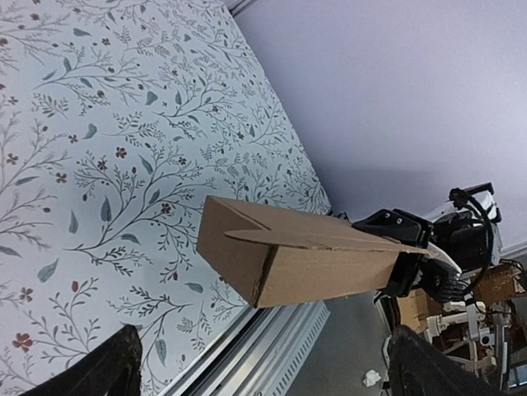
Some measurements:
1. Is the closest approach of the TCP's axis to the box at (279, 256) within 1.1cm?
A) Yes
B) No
B
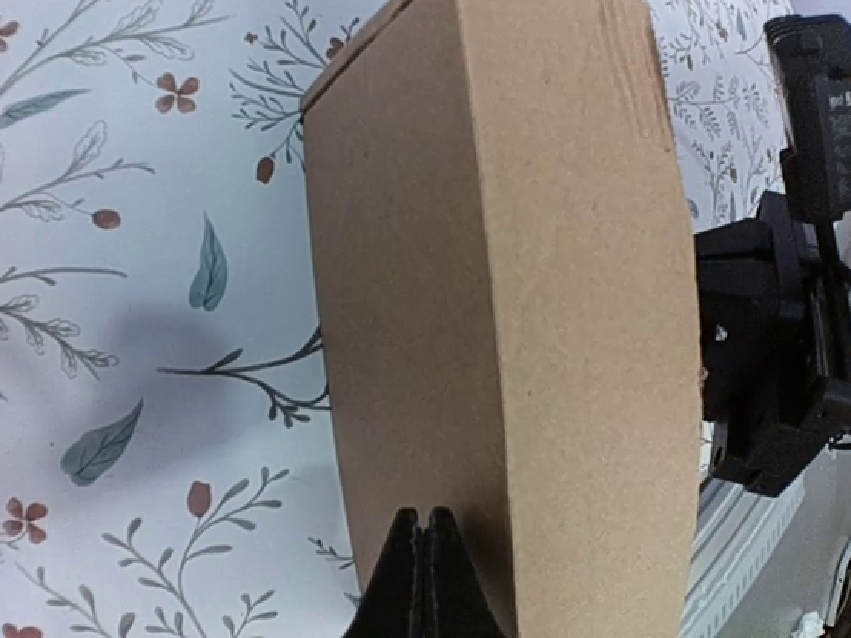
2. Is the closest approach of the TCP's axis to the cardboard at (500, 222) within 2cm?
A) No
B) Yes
A
